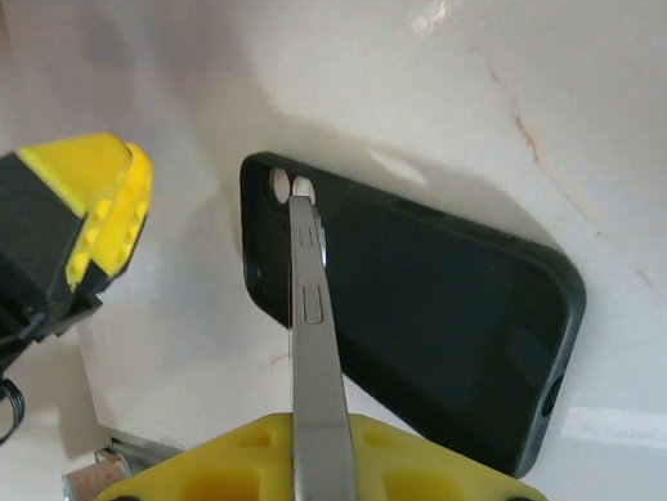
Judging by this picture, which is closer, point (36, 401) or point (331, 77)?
point (331, 77)

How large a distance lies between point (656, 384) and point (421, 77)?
101 millimetres

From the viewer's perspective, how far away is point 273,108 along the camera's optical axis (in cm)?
21.4

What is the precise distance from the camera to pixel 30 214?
0.19m

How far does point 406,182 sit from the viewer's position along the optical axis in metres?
0.16

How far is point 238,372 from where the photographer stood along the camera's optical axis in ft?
0.93

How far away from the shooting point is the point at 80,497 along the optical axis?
503 millimetres

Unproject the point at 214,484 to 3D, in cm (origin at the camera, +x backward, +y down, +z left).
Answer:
(-7.1, 3.4, 1.7)

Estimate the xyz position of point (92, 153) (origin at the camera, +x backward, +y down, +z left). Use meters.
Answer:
(-0.207, -0.040, 0.100)

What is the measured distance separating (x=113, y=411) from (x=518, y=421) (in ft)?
1.75

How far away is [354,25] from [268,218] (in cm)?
8.8

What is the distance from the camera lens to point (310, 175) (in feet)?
0.63

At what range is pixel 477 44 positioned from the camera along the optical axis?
0.14m

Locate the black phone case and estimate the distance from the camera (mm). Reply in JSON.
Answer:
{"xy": [448, 314], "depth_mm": 152}

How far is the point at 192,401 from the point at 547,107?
304 mm

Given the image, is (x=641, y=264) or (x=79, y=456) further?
(x=79, y=456)

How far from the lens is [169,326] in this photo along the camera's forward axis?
35.9 centimetres

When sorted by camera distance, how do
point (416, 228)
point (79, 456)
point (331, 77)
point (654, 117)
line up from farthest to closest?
point (79, 456), point (331, 77), point (416, 228), point (654, 117)
